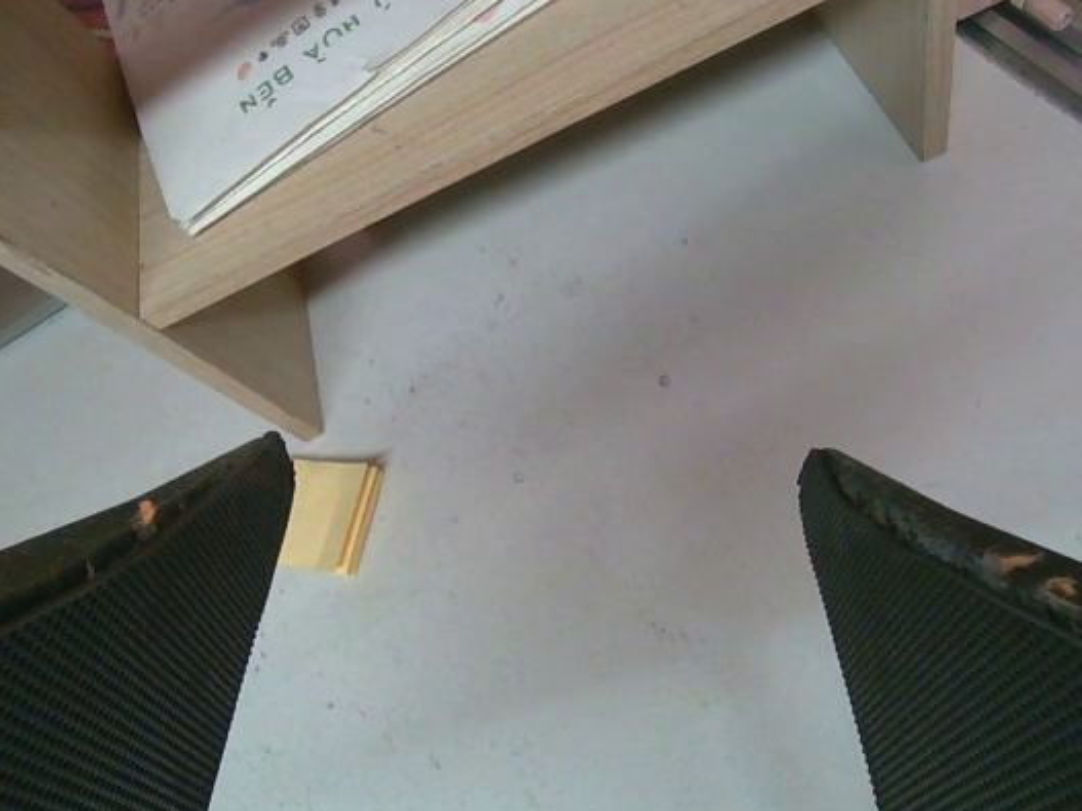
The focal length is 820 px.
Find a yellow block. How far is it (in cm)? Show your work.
Pixel: (335, 497)
Edge pixels: (321, 569), (339, 462)
Apparent size = √((339 - 321)² + (569 - 462)²) = 109 px
Actual size ≈ 5.1 cm
Distance = focal length · actual size / apparent size = 820 · 5.1 / 109 = 38.4 cm
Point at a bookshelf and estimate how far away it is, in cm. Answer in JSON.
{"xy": [25, 165], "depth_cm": 28.5}
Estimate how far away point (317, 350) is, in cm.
43.8
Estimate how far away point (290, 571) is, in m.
0.382
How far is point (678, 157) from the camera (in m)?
0.409
